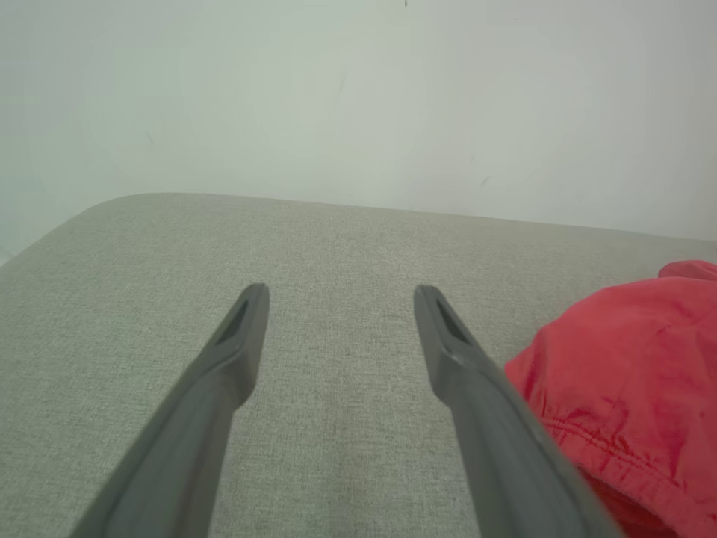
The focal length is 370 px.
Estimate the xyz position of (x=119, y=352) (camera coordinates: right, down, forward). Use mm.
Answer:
(-158, 55, 221)

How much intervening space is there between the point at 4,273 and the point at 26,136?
45.7 centimetres

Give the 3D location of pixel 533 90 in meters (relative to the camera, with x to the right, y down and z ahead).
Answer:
(0.274, -0.282, 0.589)

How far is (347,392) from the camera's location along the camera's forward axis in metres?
0.21

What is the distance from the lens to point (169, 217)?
0.39 meters

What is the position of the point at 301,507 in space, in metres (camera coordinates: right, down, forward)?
(-0.027, 0.115, 0.164)

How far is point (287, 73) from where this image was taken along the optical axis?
1.835 ft

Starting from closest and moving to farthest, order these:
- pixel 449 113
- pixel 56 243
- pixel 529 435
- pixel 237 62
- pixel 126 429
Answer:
pixel 529 435 → pixel 126 429 → pixel 56 243 → pixel 237 62 → pixel 449 113

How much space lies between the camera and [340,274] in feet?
1.03

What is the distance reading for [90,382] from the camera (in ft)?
0.66

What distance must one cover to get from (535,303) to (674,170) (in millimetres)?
579

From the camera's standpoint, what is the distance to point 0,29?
50.0cm

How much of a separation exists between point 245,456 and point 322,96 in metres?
0.55

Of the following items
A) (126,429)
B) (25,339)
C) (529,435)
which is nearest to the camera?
(529,435)

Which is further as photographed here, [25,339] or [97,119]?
[97,119]

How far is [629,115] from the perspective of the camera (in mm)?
615

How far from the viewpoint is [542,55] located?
0.57 m

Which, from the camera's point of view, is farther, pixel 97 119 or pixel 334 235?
pixel 97 119

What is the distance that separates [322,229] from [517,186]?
1.432 feet

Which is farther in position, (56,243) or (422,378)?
(56,243)

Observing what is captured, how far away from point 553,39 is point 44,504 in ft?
2.47

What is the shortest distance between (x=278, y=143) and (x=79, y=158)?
0.36 m

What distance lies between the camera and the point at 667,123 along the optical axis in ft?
2.04
